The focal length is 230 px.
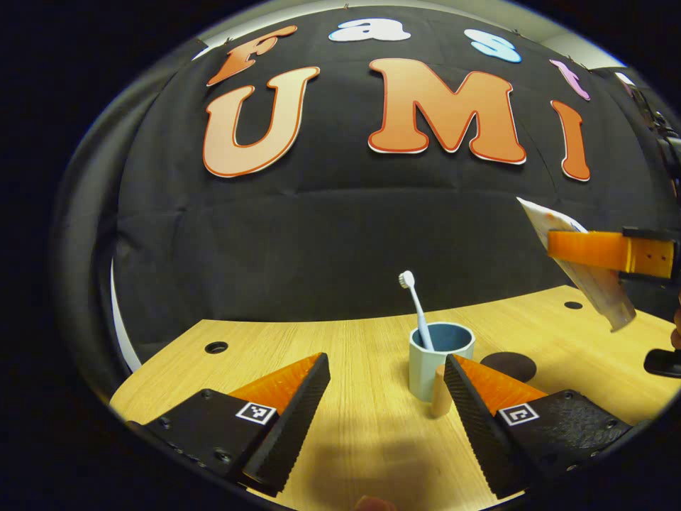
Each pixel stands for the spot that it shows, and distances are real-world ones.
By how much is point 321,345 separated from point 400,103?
603mm

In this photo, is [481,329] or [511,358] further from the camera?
[481,329]

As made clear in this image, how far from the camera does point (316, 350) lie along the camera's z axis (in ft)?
1.351

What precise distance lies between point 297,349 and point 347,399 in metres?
0.184

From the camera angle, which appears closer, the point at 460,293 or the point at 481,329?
the point at 481,329

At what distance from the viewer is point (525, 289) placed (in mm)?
467

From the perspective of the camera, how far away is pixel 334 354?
0.392 m

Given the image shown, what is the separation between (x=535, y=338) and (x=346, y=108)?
2.187 feet

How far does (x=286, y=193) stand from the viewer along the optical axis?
1.514 ft

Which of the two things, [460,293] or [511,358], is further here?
[460,293]

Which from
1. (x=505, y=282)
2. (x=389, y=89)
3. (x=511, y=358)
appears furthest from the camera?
(x=505, y=282)

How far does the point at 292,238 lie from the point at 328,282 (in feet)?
0.442

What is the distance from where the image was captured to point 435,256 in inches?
18.09

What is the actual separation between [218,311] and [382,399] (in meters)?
0.519

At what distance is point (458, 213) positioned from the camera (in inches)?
16.84

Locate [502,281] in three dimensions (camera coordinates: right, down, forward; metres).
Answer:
(0.406, 0.075, 0.464)

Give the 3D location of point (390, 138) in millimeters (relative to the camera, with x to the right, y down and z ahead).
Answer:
(90, -270, 396)

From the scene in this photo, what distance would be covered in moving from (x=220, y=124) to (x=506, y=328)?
873 millimetres

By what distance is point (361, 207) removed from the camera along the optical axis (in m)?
0.450

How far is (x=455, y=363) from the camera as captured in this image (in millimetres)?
113

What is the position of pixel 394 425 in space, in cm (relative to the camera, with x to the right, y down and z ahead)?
(5.3, 23.8, 19.9)

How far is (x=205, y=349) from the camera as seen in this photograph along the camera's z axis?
419mm

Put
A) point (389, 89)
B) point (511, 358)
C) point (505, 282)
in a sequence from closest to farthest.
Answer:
1. point (511, 358)
2. point (389, 89)
3. point (505, 282)
